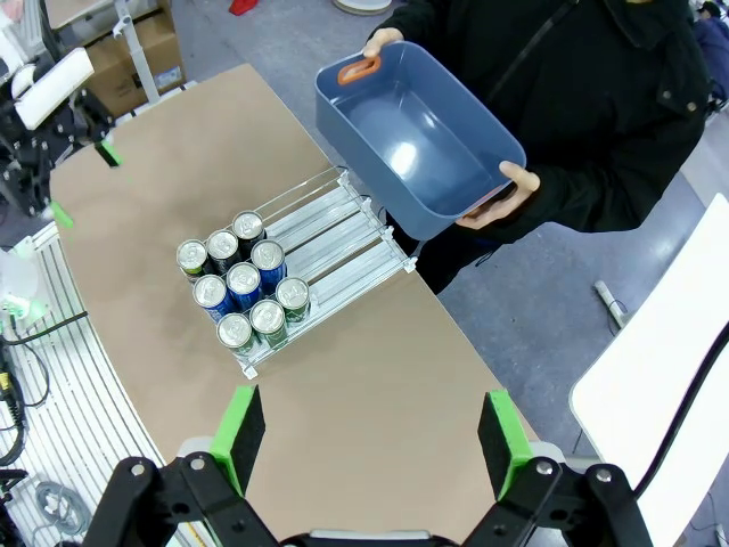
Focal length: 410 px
Checking: how far is the spot at [41, 489] from my camera right now?
642 millimetres
So how far away from us is the spot at [392, 447] in this picture?
693 millimetres
Quick check: how far is the spot at [392, 447] from the spot at [456, 114]?
571 millimetres
